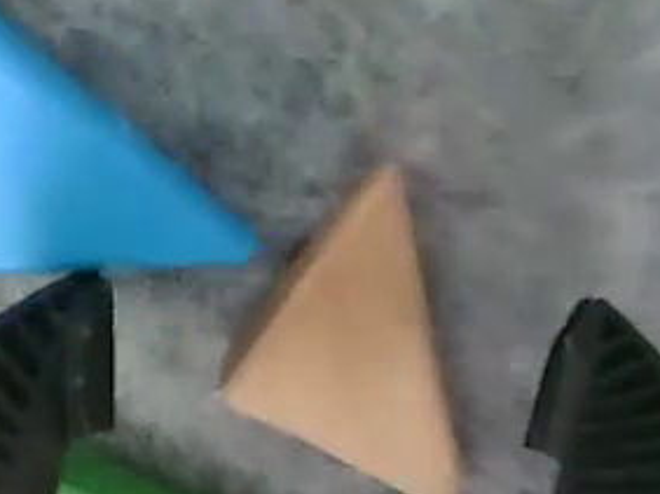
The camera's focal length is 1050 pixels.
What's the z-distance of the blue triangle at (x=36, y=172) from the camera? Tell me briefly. Depth: 11.0 centimetres.
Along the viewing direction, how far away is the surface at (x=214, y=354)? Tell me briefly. The depth is 13.1 centimetres.
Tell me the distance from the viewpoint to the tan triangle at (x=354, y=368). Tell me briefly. Estimated at 12.5 centimetres.
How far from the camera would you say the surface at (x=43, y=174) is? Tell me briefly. Its depth is about 11.1 centimetres.
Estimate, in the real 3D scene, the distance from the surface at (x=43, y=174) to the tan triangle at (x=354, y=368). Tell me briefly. Roughly 4.2 centimetres in a straight line.
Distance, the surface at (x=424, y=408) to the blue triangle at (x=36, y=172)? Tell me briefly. The distance is about 5.3 centimetres.
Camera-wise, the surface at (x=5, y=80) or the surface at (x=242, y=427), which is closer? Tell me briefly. The nearer one is the surface at (x=5, y=80).
